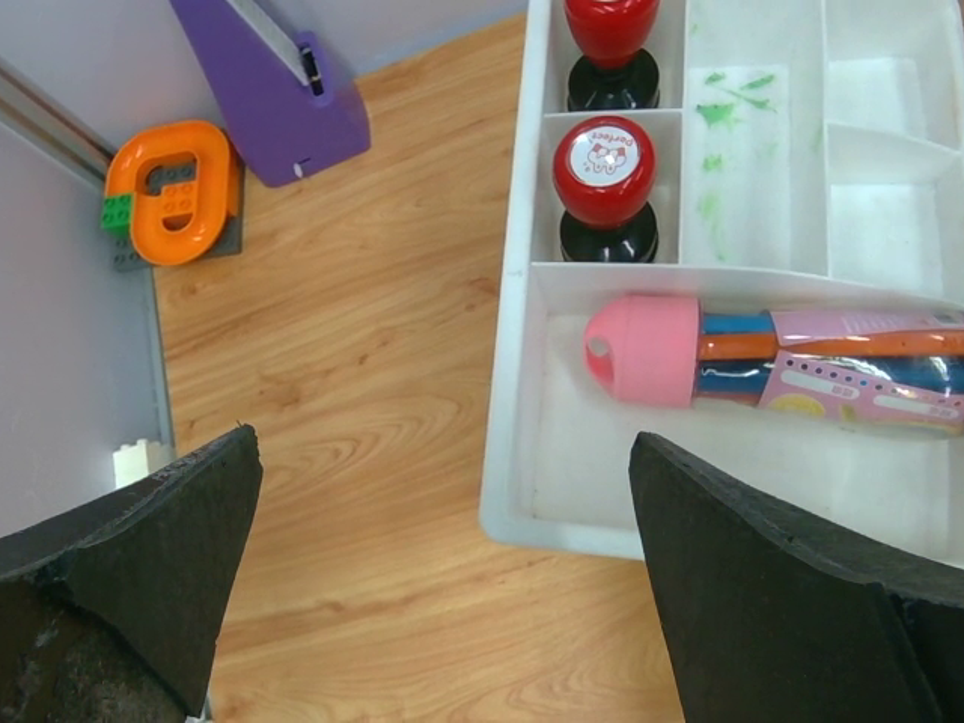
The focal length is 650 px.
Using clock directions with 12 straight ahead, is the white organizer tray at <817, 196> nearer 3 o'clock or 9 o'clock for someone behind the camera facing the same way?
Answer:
3 o'clock
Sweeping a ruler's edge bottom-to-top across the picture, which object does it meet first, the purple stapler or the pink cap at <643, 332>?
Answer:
the pink cap
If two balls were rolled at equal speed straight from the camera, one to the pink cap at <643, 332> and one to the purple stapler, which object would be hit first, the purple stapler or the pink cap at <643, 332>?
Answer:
the pink cap
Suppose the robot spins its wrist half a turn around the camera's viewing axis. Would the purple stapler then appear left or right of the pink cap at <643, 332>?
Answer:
right
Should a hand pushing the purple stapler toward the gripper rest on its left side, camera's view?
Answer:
yes
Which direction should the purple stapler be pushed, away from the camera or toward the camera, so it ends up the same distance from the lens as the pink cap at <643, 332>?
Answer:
toward the camera
